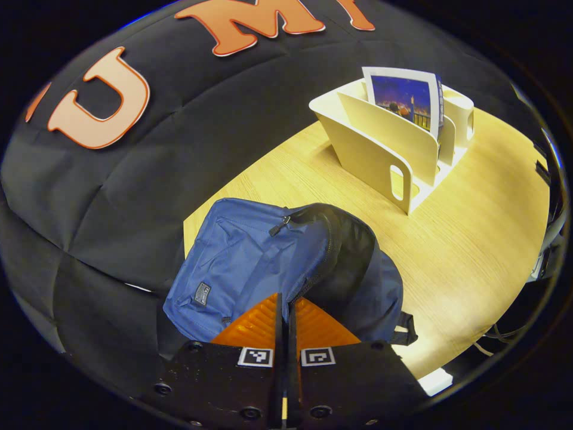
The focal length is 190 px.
Prompt: Please compute the straight-line distance between the surface at (202, 331) and the surface at (421, 141).
A. 0.94 m
B. 1.62 m
C. 0.55 m
Response: C

Prompt: Please compute the straight-line distance between the surface at (275, 92) and the schoolbag located at (256, 263).
A. 0.24 m
B. 0.51 m
Response: B

Prompt: Please compute the straight-line distance between the surface at (262, 340) and the surface at (131, 134).
A. 0.91 m
B. 0.57 m
Response: B

Prompt: Please compute the straight-line distance between the surface at (213, 92) and the surface at (407, 126).
A. 0.45 m
B. 0.26 m
Response: A

Prompt: Range to the surface at (262, 340)?
A. 0.01 m
B. 0.08 m
C. 0.04 m
D. 0.02 m
Response: B

Prompt: Depth-wise, how much farther is the surface at (213, 92) than the surface at (421, 141)?
A. 0.20 m
B. 0.12 m
C. 0.08 m
Response: B

